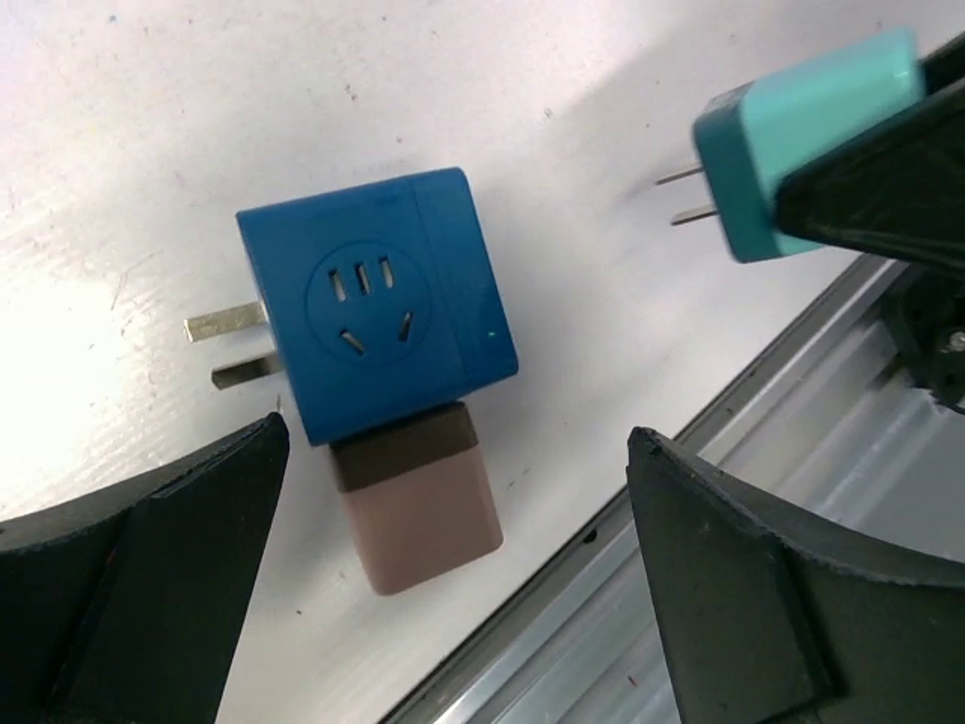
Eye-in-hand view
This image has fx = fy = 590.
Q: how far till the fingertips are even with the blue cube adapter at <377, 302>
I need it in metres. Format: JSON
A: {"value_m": 0.024}
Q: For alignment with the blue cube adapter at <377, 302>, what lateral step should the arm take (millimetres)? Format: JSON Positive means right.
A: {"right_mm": -20}
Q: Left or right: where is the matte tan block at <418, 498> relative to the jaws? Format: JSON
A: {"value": "left"}
